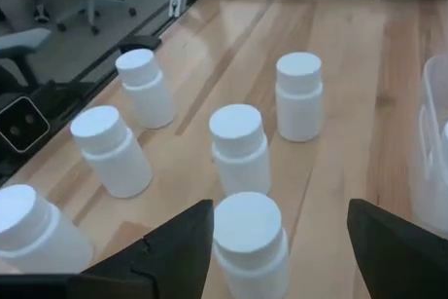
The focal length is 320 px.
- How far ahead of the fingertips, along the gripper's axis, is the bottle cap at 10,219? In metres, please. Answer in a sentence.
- Projected onto the approach axis, the distance from the fingertips to the bottle cap at 10,219 comes to 0.055 m.
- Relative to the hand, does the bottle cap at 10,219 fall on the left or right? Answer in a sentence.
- To line up with the bottle cap at 10,219, the gripper must shift left.
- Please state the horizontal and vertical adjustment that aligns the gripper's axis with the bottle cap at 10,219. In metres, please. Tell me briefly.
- It's 0.145 m left and 0.038 m down.
